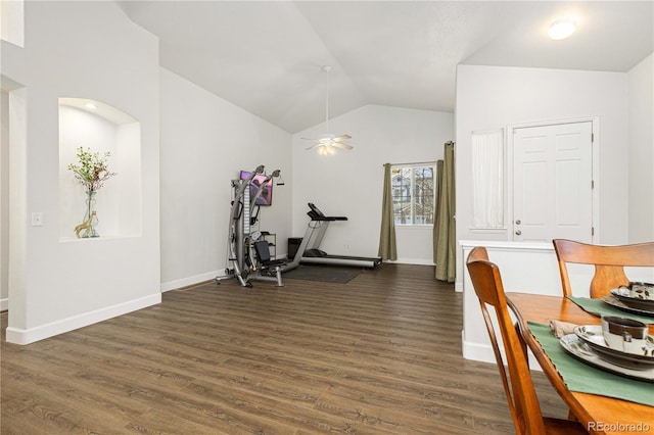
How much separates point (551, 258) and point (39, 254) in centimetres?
439

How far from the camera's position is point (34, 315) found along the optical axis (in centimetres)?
274

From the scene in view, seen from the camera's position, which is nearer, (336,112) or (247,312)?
(247,312)

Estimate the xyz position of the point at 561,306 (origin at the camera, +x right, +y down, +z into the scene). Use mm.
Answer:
(935, 356, 1201)

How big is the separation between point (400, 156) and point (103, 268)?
5.96 m

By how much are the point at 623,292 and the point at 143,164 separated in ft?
14.4

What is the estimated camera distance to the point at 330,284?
5.04 m

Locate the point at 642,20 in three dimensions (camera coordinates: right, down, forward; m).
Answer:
(2.83, -1.77, 2.71)

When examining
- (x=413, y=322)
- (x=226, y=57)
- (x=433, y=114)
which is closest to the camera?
(x=413, y=322)

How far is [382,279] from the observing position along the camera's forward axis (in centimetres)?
542

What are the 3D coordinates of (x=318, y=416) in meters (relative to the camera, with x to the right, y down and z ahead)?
(-0.05, 1.14, 1.72)

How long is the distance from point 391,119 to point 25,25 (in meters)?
6.16

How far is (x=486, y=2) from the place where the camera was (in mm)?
2787

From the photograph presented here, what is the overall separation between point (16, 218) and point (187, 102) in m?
2.86

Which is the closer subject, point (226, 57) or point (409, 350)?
point (409, 350)

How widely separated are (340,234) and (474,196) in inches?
155

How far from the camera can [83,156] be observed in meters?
3.39

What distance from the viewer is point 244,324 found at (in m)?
3.18

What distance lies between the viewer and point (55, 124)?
2.91 meters

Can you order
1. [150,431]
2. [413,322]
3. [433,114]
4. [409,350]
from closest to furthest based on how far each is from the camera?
[150,431], [409,350], [413,322], [433,114]

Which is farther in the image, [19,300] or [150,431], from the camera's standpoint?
[19,300]

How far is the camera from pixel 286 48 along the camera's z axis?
4.38 metres

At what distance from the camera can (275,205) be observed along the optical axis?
7.33m
